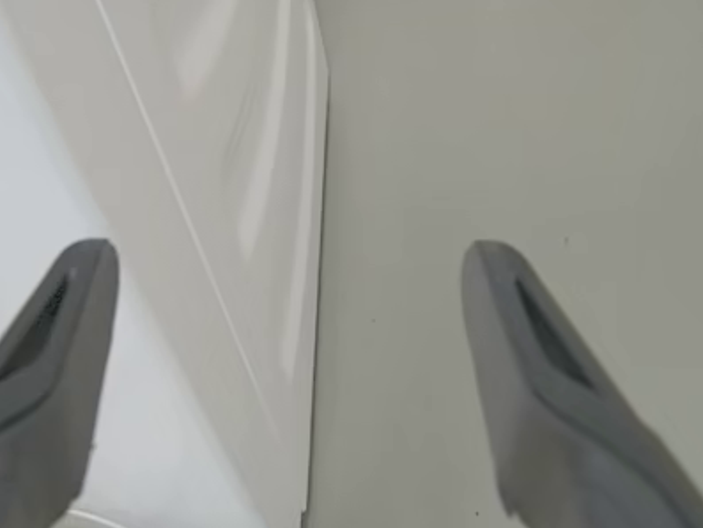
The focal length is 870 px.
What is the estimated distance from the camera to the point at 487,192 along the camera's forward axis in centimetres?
61.2

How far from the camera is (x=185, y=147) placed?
0.307 m

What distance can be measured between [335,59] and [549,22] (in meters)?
0.179

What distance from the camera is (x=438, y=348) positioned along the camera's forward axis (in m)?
0.542

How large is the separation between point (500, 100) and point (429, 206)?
0.118 m

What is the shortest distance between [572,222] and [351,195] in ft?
0.497

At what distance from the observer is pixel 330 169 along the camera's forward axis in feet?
2.125

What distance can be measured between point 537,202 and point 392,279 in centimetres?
11.3

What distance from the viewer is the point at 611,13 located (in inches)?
27.93

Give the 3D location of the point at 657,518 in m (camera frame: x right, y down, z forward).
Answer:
(0.023, 0.019, 0.072)

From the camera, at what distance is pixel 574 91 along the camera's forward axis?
25.93 inches

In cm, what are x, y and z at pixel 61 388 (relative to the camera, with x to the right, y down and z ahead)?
(-2.7, 1.2, 8.1)

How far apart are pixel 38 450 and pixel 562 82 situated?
2.097 feet

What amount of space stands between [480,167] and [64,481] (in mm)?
563

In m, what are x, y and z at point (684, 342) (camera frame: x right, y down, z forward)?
(0.184, 0.042, 0.520)

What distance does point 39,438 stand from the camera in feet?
0.256

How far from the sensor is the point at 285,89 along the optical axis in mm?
500

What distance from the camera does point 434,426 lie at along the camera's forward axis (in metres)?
0.509
